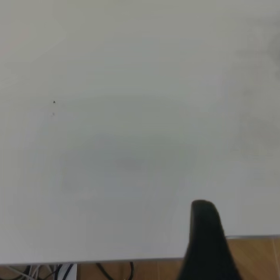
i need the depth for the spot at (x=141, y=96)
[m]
0.546 m.
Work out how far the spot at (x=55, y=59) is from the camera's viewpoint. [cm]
57.4 cm.
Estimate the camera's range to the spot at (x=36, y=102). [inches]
21.5 in.
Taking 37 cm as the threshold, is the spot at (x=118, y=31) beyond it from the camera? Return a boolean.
True
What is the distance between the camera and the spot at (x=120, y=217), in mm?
478 mm.
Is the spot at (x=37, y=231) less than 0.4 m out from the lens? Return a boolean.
False
